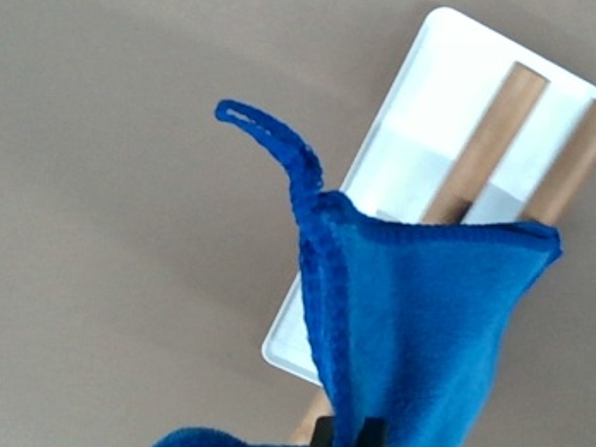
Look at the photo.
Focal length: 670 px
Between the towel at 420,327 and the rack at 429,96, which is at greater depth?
I'd go with the rack.
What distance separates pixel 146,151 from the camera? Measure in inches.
About 15.9 in.
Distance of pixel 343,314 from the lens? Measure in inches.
Roughly 6.8 in.
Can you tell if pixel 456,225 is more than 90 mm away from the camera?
Yep.
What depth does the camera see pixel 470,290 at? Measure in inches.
Maybe 8.7 in.
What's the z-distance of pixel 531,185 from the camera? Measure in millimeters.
Roughly 369 mm.
